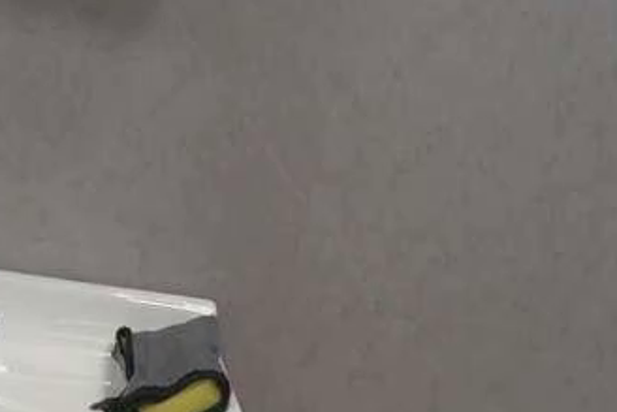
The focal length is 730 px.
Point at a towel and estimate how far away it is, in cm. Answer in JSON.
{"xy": [166, 384], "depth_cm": 60.2}
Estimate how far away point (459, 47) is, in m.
0.739
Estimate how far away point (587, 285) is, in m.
0.854
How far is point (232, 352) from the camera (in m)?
0.797
